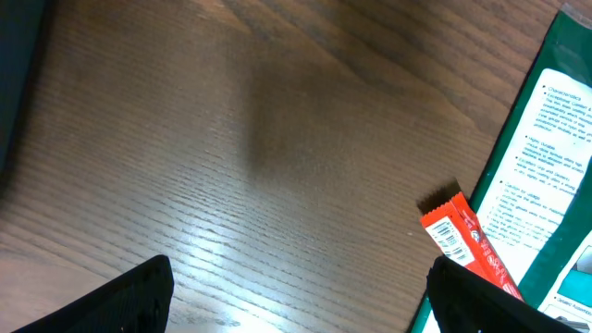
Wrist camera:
depth at the green packet:
7.7 inches
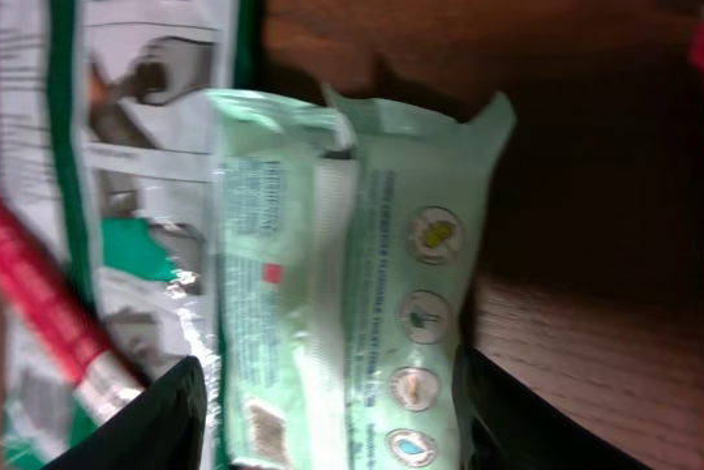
depth at the pale green packet near x=288, y=193:
4.3 inches
